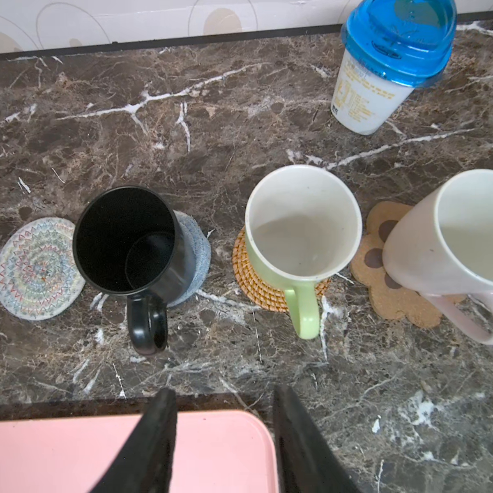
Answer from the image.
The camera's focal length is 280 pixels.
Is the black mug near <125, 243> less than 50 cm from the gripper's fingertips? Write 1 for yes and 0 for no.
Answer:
1
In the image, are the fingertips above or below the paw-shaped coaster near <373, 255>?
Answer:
below
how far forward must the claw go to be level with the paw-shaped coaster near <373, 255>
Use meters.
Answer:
0.196 m
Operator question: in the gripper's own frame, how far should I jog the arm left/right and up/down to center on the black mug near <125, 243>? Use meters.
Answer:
0.104 m to the left, 0.037 m down
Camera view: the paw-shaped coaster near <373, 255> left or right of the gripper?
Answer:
right
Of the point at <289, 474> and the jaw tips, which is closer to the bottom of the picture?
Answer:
the point at <289, 474>
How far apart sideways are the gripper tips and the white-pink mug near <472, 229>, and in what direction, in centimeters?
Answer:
21.4 cm to the right
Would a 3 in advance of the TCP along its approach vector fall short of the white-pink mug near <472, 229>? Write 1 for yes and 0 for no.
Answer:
1
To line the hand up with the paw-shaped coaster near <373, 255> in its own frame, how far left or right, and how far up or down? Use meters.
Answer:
0.156 m to the right, 0.053 m down
